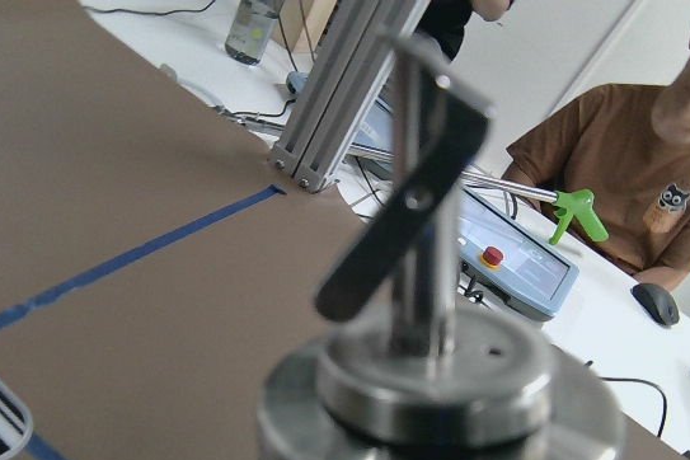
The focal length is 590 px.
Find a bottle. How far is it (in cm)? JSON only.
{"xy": [252, 22], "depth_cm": 102.8}
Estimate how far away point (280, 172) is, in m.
0.604
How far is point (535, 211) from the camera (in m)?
1.213
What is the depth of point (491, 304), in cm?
83.2
